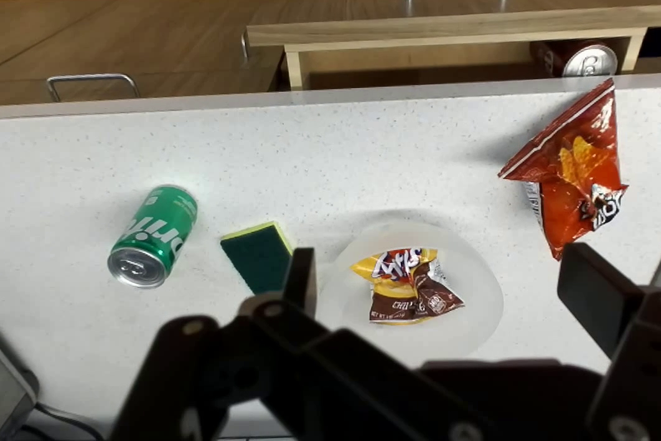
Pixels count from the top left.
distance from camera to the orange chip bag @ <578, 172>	41.6 cm
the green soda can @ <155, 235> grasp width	5.4 cm
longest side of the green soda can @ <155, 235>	11.1 cm
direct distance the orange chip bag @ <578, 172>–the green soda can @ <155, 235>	39.8 cm
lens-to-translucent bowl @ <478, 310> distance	52.1 cm
